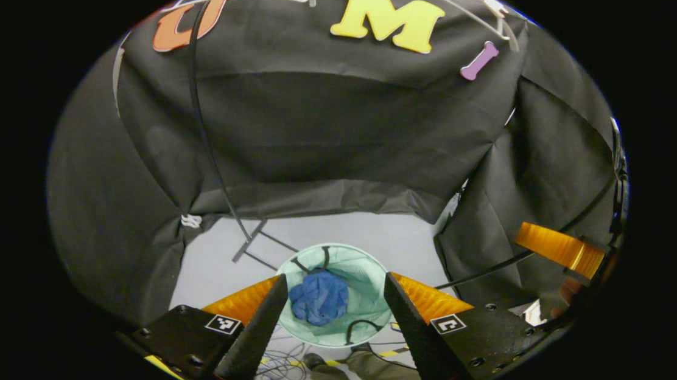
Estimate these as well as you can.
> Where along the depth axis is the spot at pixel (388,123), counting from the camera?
Approximately 66.7 cm.
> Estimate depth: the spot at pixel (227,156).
Approximately 69.6 cm.
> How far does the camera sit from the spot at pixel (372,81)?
Approximately 52.7 cm.
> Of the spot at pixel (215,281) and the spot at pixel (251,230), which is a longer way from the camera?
The spot at pixel (251,230).
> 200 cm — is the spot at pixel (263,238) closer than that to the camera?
Yes.
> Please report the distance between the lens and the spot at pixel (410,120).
Approximately 65.8 cm.
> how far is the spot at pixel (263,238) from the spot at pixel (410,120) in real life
Approximately 99.2 cm.
